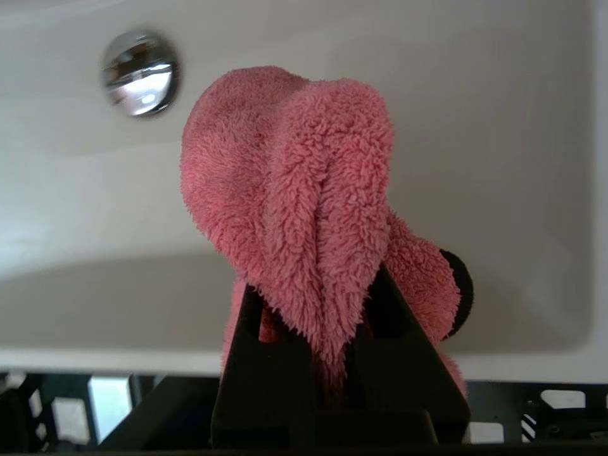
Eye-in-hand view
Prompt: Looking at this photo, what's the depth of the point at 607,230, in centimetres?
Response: About 21.0 cm.

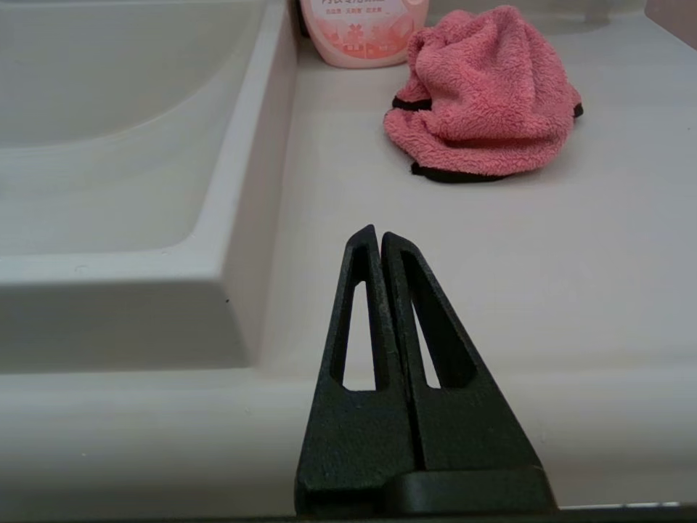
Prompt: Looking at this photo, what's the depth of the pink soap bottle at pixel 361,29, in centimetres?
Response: About 39.6 cm.

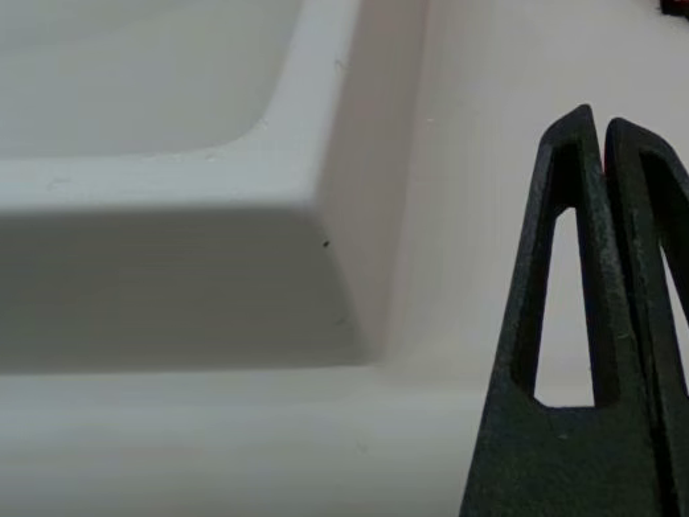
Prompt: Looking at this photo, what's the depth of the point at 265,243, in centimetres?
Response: About 19.4 cm.

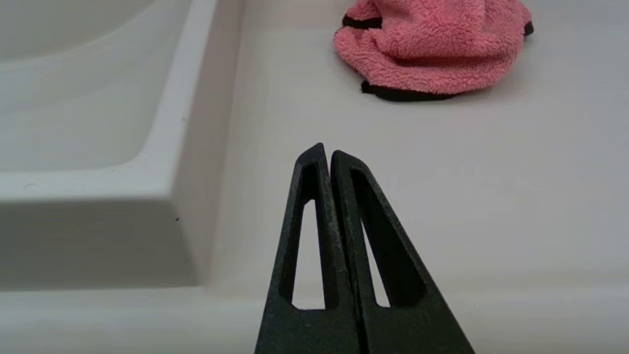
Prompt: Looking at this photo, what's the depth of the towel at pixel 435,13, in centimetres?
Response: About 28.5 cm.

